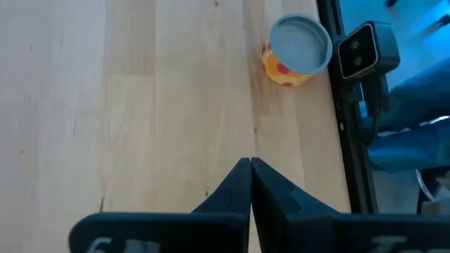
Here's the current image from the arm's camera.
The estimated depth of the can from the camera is 223 mm.
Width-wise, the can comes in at 62 mm.
